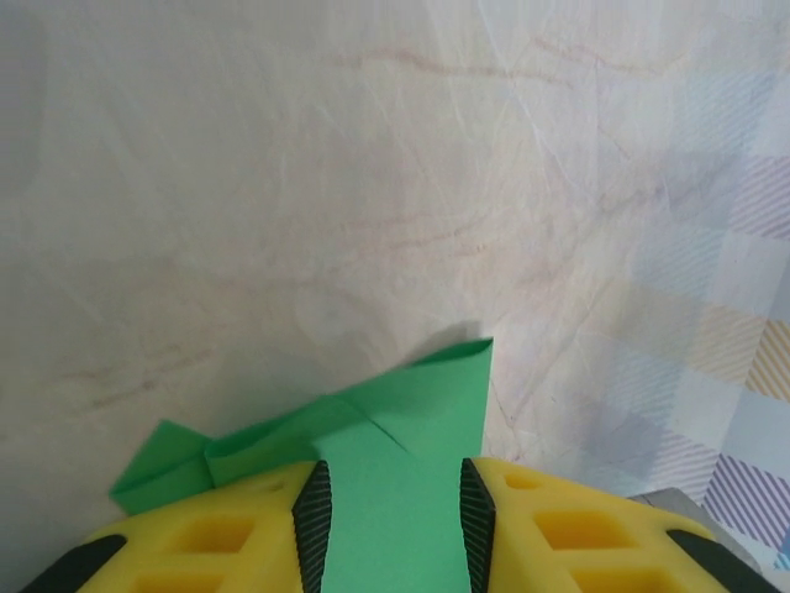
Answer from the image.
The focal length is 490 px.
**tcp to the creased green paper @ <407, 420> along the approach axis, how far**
1.5 cm

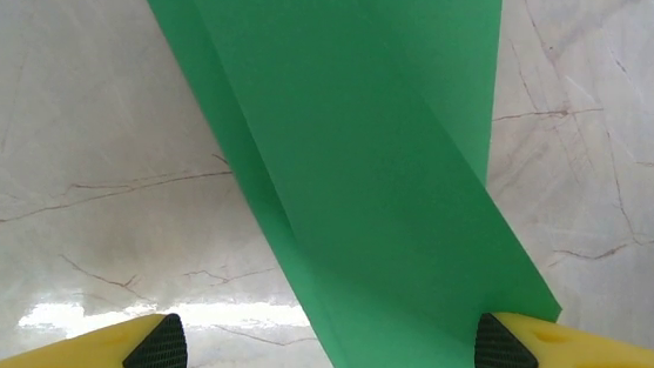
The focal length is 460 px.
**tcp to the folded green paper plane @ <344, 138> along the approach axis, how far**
2.0 cm

